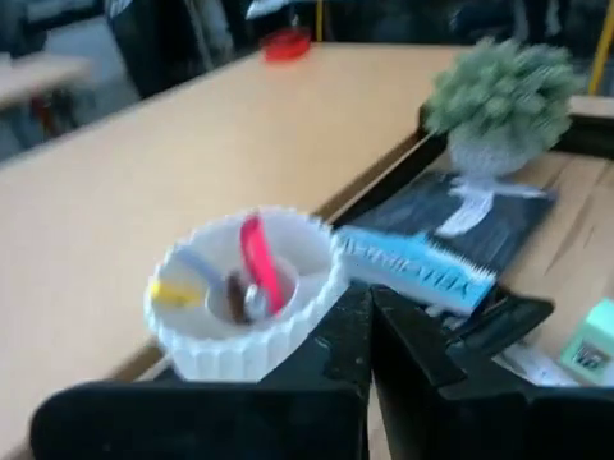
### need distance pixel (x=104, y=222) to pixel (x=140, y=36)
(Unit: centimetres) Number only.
123.7

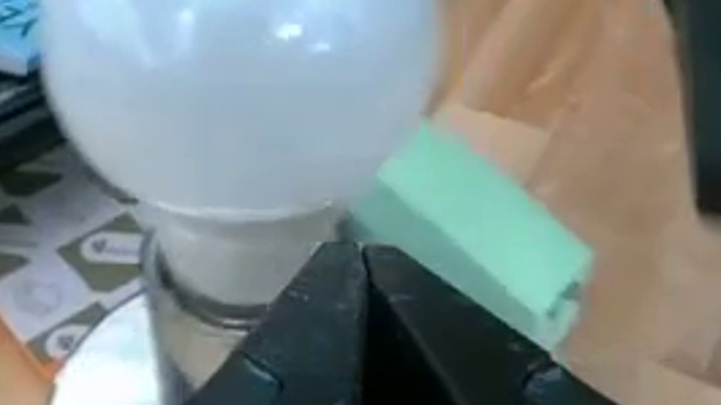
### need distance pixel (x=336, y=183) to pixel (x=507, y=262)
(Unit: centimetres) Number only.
11.3

